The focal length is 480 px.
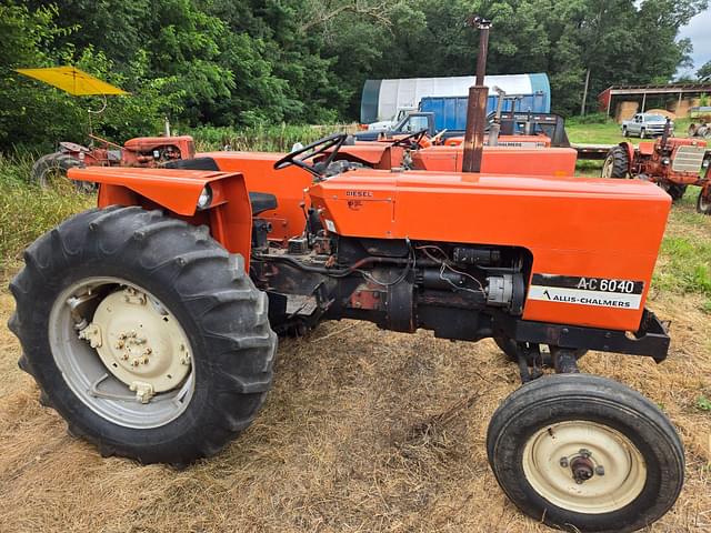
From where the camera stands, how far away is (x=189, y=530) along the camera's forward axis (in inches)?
67.4

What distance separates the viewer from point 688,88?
98.7 feet

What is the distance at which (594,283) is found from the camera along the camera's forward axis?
172 cm

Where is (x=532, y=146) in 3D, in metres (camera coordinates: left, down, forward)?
(-2.28, -1.55, 6.17)

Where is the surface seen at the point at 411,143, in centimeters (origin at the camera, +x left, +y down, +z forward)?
(-63, -139, 541)

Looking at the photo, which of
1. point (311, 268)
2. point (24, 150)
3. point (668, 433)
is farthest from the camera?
point (24, 150)

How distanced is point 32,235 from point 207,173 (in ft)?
11.6

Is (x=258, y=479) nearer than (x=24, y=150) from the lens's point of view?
Yes

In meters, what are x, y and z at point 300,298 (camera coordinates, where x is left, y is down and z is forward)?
(0.26, 0.15, 2.29)

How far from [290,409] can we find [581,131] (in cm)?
2957

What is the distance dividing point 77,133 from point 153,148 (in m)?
1.94

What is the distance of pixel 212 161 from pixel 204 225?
87 cm

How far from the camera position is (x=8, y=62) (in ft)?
21.2

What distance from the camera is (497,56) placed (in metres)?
32.9

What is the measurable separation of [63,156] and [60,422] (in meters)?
5.89

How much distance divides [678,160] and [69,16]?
11.3 meters

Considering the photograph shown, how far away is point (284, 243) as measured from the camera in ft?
8.73

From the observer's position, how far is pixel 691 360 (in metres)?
2.88

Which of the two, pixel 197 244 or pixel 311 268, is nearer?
pixel 197 244

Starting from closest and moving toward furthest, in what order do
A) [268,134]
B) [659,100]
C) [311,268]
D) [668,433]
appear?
[668,433] → [311,268] → [268,134] → [659,100]

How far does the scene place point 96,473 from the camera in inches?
76.2

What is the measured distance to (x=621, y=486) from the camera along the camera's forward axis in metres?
1.63

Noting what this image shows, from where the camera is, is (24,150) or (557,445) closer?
(557,445)
